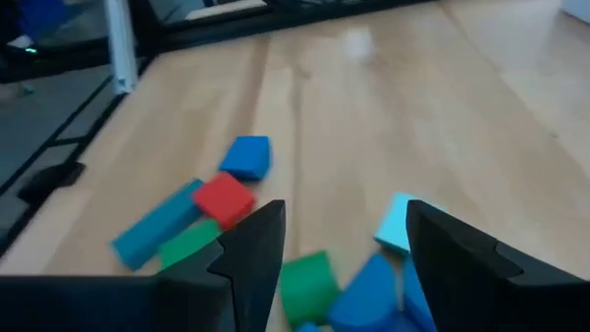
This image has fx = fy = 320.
- Were the teal bar moved across to the gripper's other side, would it appear right of the gripper in the image? Format: JSON
- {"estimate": "yes"}
- In Hebrew reading order, which of the red block @ <226, 196> or the light blue block @ <395, 223> would be read first? Format: JSON
- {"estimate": "the light blue block"}
- A person facing the same way as the camera: which side of the small blue block @ <245, 155> is the teal bar on for them, right or left? Format: JSON
- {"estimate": "left"}
- Suppose the small blue block @ <245, 155> gets towed away from the light blue block @ <395, 223>. Which side of the small blue block @ <245, 155> is at the back, right or left? Format: JSON
- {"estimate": "right"}
